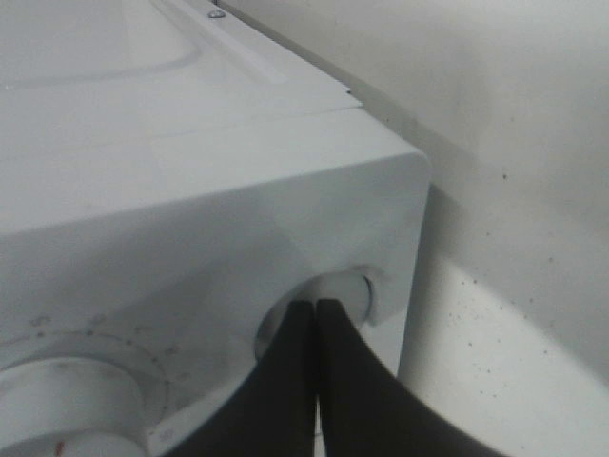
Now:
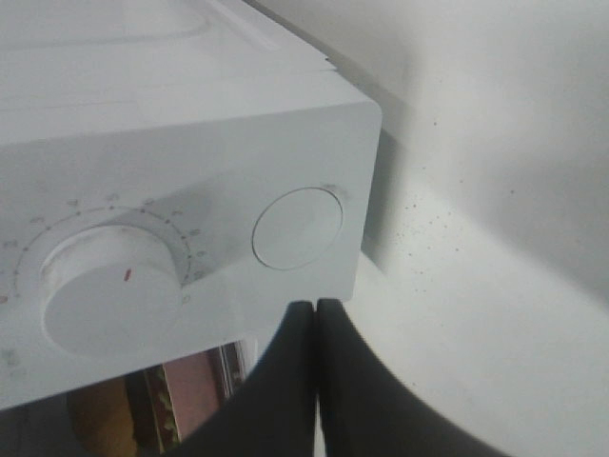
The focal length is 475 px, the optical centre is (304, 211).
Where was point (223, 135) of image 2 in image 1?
[203, 218]
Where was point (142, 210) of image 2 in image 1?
[88, 333]
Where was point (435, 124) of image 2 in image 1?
[506, 177]
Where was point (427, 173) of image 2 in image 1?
[495, 242]
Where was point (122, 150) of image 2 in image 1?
[46, 256]
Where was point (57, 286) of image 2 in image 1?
out of view
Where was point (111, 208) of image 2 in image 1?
[39, 336]
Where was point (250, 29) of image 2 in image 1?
[248, 58]
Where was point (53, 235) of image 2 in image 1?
out of view
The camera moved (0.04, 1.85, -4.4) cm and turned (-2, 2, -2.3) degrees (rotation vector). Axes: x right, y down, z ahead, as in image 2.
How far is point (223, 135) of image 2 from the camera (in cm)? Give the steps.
Same point in image 1: (203, 218)
Lens distortion: small
Without the rotation = (203, 218) rotated by (2, -2, 2.3) degrees = (186, 197)
Disparity in y = 197 - 135 = 62 px
Pixels from centre = 197 - 211 = -14 px
Depth = (focal length * move down - pixels from centre * move ahead) / disparity = (475 * 1.85 - (-14) * (-4.4)) / 62 = (878.75 - 61.6) / 62 = 817.15 / 62 = 13.2 cm
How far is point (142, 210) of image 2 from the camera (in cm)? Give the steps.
Same point in image 1: (88, 333)
Lens distortion: small
Without the rotation = (88, 333) rotated by (2, -2, 2.3) degrees = (65, 308)
Disparity in y = 308 - 210 = 98 px
Pixels from centre = 308 - 211 = 97 px
Depth = (focal length * move down - pixels from centre * move ahead) / disparity = (475 * 1.85 - 97 * (-4.4)) / 98 = (878.75 - (-426.8)) / 98 = 1305.55 / 98 = 13.3 cm
